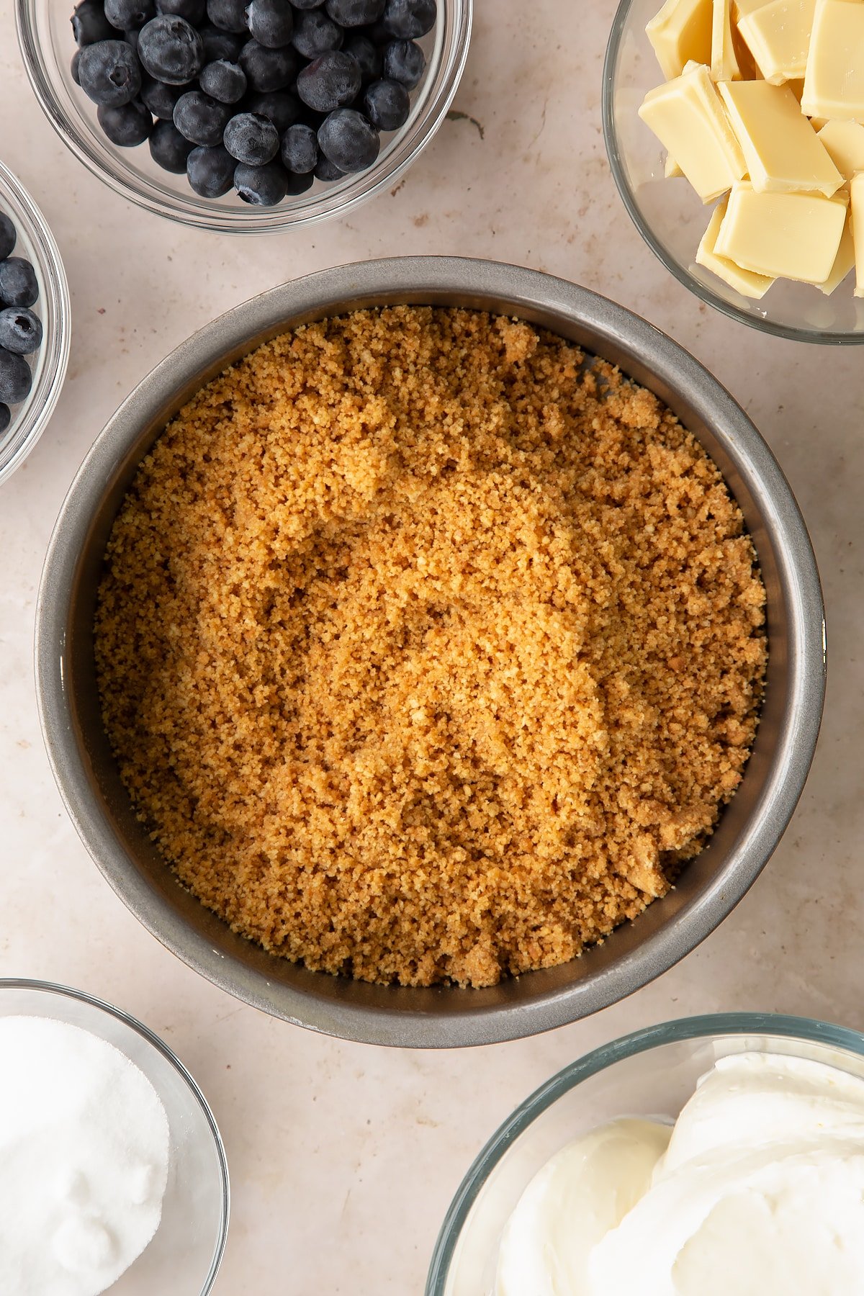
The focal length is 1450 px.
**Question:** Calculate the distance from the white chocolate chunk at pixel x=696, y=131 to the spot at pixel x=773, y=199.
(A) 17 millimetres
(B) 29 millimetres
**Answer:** (B) 29 millimetres

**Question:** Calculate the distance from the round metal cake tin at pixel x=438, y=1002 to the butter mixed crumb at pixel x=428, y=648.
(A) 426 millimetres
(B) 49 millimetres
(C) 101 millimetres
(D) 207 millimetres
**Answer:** (C) 101 millimetres

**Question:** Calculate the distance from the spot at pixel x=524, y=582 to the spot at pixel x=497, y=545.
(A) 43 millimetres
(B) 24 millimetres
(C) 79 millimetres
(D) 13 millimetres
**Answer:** (D) 13 millimetres

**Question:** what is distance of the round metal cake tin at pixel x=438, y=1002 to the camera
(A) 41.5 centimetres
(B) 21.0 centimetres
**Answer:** (A) 41.5 centimetres

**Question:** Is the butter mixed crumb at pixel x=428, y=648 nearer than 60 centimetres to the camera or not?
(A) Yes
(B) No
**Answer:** (A) Yes

